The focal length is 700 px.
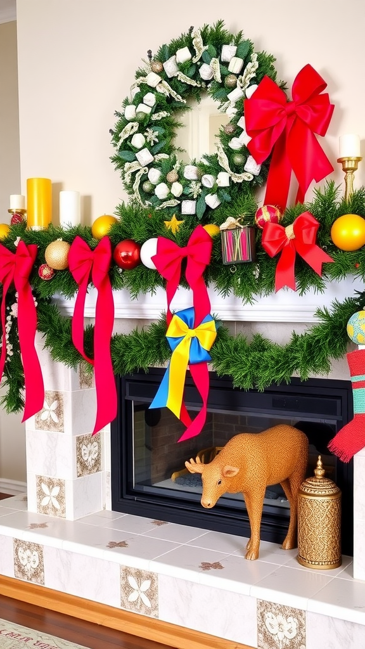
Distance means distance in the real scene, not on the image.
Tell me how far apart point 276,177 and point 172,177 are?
0.36m

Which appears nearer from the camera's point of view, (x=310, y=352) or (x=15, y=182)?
(x=310, y=352)

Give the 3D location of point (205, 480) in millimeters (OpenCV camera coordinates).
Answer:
(67, 451, 2020)

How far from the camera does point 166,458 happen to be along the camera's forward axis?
263 centimetres

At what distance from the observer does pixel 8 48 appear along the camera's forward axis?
376cm

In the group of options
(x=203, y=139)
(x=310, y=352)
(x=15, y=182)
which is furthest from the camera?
(x=15, y=182)

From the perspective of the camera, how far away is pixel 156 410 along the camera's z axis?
266 cm

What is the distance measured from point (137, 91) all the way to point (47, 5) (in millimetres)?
649

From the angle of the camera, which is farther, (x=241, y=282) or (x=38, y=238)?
(x=38, y=238)

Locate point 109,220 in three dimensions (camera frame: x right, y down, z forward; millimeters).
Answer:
(-239, -342, 2295)

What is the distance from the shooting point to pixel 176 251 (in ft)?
6.70

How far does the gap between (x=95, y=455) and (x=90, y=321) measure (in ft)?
1.67

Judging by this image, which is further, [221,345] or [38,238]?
[38,238]

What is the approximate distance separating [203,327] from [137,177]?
60 centimetres

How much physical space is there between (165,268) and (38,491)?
3.68 feet

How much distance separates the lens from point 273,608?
1857 mm

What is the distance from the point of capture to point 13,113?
3.74 m

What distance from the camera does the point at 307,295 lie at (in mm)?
1980

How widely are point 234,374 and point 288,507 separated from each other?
0.59 metres

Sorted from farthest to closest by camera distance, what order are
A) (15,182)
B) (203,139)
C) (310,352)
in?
(15,182) → (203,139) → (310,352)

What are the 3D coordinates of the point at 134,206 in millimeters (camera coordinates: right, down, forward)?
(-166, -403, 2389)

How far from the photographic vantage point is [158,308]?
2307mm

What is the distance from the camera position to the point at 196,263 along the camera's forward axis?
202cm
